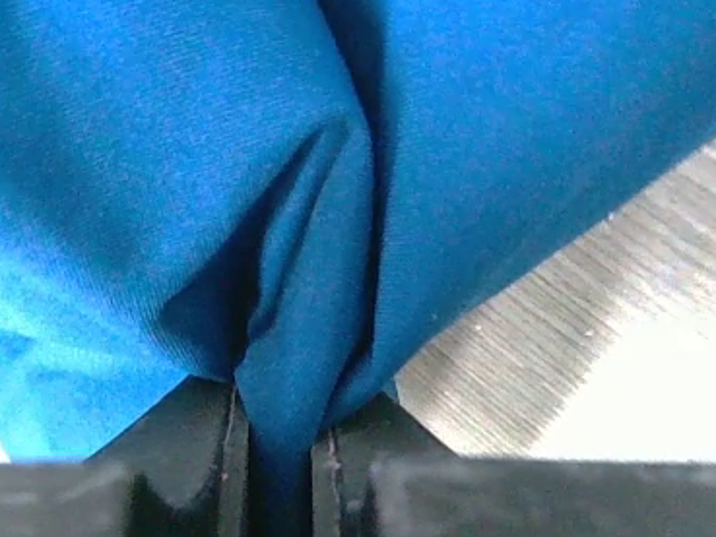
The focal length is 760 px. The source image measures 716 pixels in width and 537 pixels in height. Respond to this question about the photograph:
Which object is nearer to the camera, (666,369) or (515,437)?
(666,369)

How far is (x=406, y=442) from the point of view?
8.7 centimetres

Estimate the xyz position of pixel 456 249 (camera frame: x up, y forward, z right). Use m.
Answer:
(0.003, 0.118, 0.015)

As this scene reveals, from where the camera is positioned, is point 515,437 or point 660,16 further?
point 515,437

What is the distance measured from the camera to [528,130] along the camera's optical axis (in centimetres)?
11.8

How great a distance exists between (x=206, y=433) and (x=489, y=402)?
6.66 inches

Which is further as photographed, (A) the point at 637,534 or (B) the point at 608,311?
(B) the point at 608,311

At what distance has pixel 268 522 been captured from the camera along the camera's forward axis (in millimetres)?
96

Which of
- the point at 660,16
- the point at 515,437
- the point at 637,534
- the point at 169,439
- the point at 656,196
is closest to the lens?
the point at 637,534

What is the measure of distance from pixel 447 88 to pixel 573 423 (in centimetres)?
14.6

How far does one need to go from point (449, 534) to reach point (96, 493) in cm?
1.7

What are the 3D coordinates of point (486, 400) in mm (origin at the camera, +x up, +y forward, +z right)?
(-41, 245, 40)

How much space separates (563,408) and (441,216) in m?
0.136

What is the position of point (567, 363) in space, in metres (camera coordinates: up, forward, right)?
(-0.028, 0.230, 0.061)

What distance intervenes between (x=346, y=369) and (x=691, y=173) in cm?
13.7

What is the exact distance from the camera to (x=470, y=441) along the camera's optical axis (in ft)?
0.823

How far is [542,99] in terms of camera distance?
0.118m

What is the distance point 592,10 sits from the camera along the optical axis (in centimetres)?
11.8

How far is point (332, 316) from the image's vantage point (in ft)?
0.354

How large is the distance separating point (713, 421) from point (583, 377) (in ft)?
0.115

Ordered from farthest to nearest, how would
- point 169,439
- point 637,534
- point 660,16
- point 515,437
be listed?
point 515,437 → point 660,16 → point 169,439 → point 637,534

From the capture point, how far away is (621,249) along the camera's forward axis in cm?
21.5

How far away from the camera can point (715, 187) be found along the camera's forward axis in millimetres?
201
